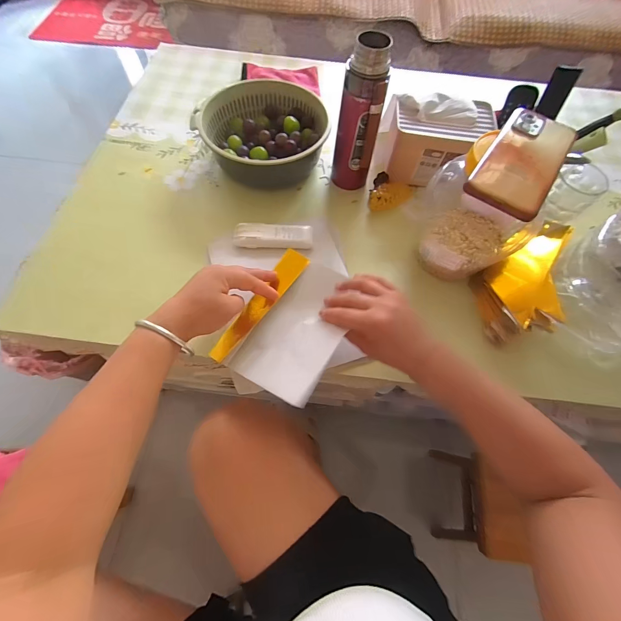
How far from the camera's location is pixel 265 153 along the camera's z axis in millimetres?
582

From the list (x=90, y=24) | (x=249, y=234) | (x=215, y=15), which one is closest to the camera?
(x=249, y=234)

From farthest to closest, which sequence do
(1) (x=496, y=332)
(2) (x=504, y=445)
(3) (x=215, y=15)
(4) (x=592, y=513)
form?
1. (3) (x=215, y=15)
2. (1) (x=496, y=332)
3. (2) (x=504, y=445)
4. (4) (x=592, y=513)

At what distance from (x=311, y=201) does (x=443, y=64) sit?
0.967 metres

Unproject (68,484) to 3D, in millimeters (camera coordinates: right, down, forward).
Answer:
(-178, 128, 229)

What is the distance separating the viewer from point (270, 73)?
69.0 cm

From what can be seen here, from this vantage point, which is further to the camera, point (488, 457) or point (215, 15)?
point (215, 15)

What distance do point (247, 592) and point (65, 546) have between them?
0.317 meters

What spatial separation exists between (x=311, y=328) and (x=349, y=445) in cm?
125.1

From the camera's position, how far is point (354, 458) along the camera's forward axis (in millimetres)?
1466

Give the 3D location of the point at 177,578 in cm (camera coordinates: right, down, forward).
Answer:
(-33.9, 68.5, 79.3)

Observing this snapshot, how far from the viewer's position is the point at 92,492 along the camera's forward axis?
0.786ft

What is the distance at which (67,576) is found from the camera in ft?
0.687

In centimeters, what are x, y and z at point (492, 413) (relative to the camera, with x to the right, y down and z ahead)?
(19.8, 11.2, 33.8)

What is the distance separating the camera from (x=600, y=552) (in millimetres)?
240

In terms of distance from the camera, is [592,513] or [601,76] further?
[601,76]

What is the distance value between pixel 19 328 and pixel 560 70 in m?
0.896

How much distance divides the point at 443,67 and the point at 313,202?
97.5 centimetres

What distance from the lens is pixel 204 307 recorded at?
1.064 feet

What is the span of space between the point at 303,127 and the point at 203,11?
84.5cm

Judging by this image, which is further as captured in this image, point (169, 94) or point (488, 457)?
point (169, 94)

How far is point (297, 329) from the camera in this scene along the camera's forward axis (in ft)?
1.351

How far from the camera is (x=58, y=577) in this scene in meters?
0.205
